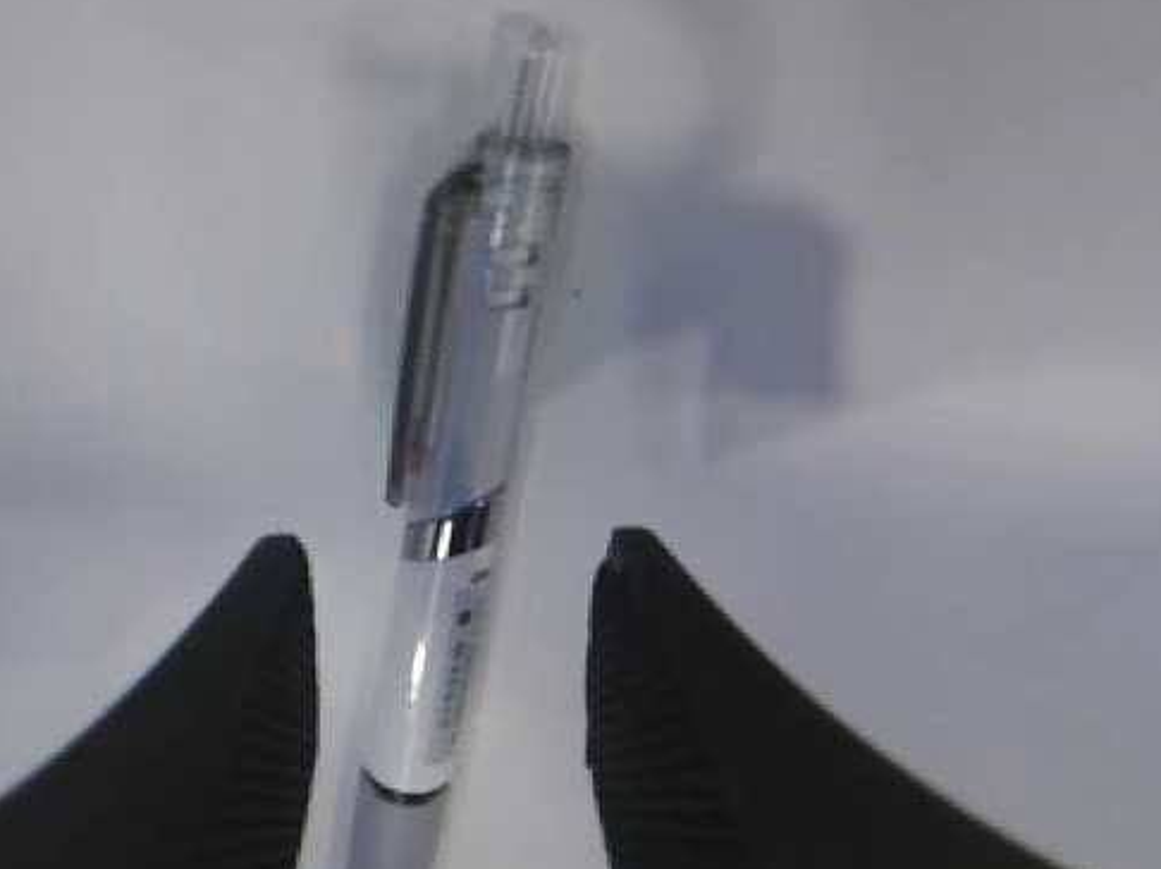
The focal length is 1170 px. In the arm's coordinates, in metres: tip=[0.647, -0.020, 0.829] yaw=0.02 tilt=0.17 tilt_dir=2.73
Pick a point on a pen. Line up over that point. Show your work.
Pen: pixel (467, 509)
Where the gripper would land: (468, 469)
Gap right in the picture ≈ 0.000 m
Gap up in the picture ≈ -0.006 m
Picture right, in the arm's axes = (cos(yaw), sin(yaw)) = (cos(0.02), sin(0.02)) = (1.000, 0.020)
Picture up, in the arm's axes = (-sin(yaw), cos(yaw)) = (-0.020, 1.000)
Move = gap right × picture right + gap up × picture up = 0.000 × (1.000, 0.020) + (-0.006) × (-0.020, 1.000) = (0.000, -0.006) m
Goal = tip + move = (0.647, -0.020) + (0.000, -0.006) = (0.647, -0.026) m
Length of the move = √(0.000² + (-0.006)²) = 0.006 m
Lined up already (within 0.02 m)? 0.006 < 0.02, so yes
